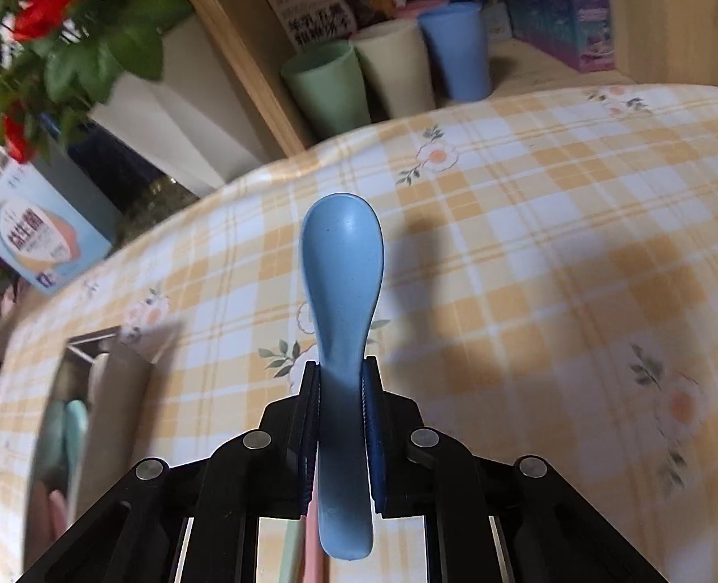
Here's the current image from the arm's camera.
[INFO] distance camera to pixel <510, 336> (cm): 15
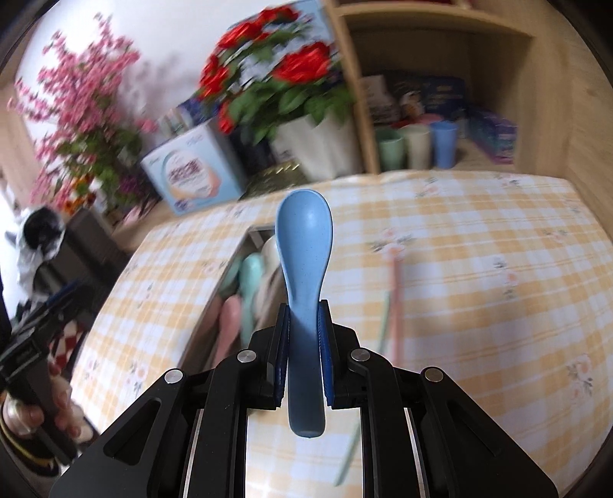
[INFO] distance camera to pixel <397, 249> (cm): 32
